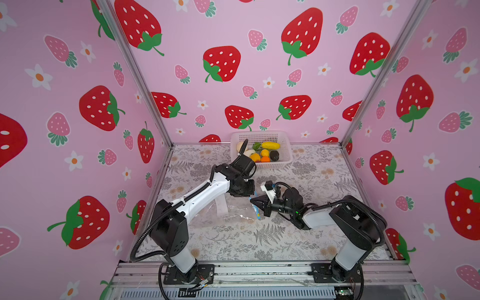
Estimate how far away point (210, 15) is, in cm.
74.2
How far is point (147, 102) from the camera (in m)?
0.988
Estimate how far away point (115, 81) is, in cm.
77.4
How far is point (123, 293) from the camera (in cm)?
72.0
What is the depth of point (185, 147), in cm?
122.0
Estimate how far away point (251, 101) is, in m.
1.040
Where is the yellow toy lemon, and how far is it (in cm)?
(264, 153), 113.0 cm
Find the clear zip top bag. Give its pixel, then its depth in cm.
(234, 211), 93.8 cm
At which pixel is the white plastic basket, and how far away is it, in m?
(282, 137), 1.150 m
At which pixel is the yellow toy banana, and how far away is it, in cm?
(268, 145), 116.8 cm
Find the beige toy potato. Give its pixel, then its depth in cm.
(239, 145), 115.8 cm
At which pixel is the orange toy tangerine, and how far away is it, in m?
(264, 158), 1.110 m
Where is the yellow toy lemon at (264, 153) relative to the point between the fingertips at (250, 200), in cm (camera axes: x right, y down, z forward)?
9.5, -22.9, 29.5
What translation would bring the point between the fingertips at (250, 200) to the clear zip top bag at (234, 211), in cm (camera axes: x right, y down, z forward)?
-8.1, 7.7, 10.3
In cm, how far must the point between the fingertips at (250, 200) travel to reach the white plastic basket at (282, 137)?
50.1
